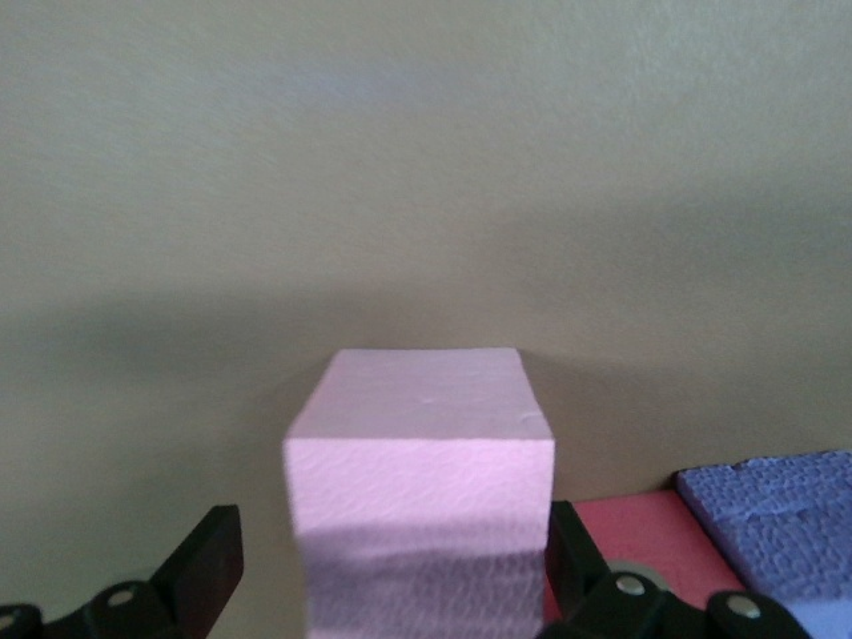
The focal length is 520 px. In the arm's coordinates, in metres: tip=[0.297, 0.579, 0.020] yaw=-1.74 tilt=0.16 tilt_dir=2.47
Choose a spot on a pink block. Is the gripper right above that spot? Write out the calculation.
Pink block: at (648, 529)
Going straight down, the gripper lands at: (395, 509)
Offset right in the image ~ 0.083 m
Offset up in the image ~ -0.010 m
Image right, in the arm's axes = (cos(yaw), sin(yaw)) = (cos(-1.74), sin(-1.74)) = (-0.168, -0.986)
Image up, in the arm's axes = (-sin(yaw), cos(yaw)) = (0.986, -0.168)
Move = offset right * image right + offset up * image up = 0.083 * (-0.168, -0.986) + (-0.010) * (0.986, -0.168) = (-0.024, -0.080) m
New position = tip + move = (0.297, 0.579) + (-0.024, -0.080) = (0.273, 0.499) m
Length of the move = sqrt((-0.024)**2 + (-0.080)**2) = 0.084 m
Lined up (within 0.02 m)? 0.084 >= 0.02, so no
